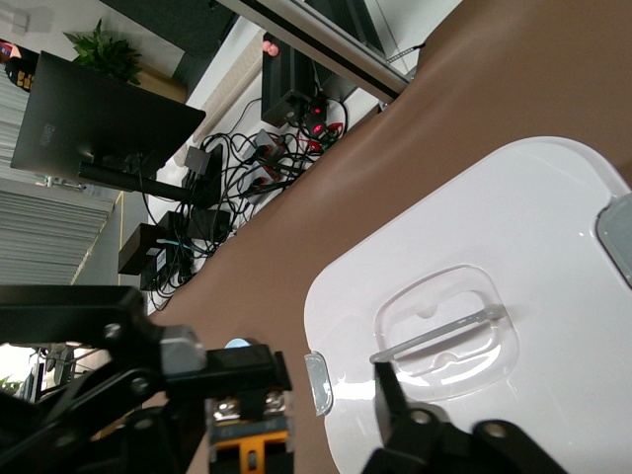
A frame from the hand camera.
1. Let me know the depth of pixel <82, 399>.
about 13 centimetres
2. How far away from the viewer does the switch at <247, 438> sit?
about 14 centimetres
3. Compare pixel <322, 401> with pixel <154, 451>: which one is closer to the camera?
pixel <154, 451>
